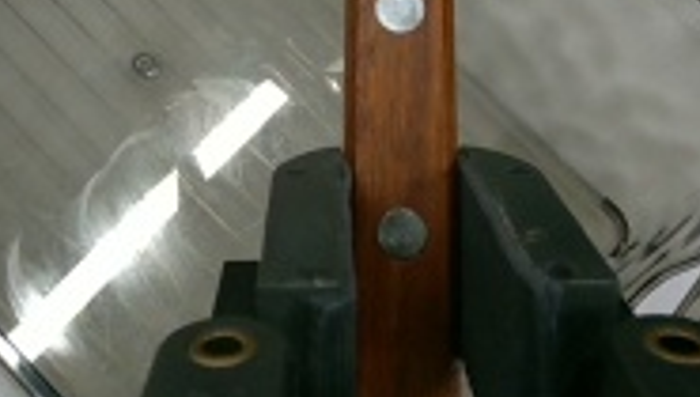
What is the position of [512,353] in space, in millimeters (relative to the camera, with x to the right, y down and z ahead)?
(14, 14, 73)

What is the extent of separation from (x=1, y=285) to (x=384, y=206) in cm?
13.6

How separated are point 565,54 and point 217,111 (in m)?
0.095

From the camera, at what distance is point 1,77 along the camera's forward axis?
0.210m

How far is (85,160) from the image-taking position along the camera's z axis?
8.17 inches

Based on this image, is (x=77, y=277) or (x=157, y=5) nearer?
(x=77, y=277)

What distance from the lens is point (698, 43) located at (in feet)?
0.620

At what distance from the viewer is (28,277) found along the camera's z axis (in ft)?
0.635

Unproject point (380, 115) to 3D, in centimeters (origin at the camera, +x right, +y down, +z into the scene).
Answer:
(0.3, -0.9, 8.7)

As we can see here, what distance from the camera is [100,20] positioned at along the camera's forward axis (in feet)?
0.733

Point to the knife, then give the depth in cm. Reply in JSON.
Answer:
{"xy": [399, 85], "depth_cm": 8.7}

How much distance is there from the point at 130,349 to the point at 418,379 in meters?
0.123

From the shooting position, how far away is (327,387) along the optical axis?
0.230 ft

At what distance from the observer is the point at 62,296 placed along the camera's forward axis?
0.194 meters

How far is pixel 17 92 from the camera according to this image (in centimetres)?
21.0

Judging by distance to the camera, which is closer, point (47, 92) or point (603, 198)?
point (47, 92)

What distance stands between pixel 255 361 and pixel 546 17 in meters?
0.172

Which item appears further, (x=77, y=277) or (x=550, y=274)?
(x=77, y=277)
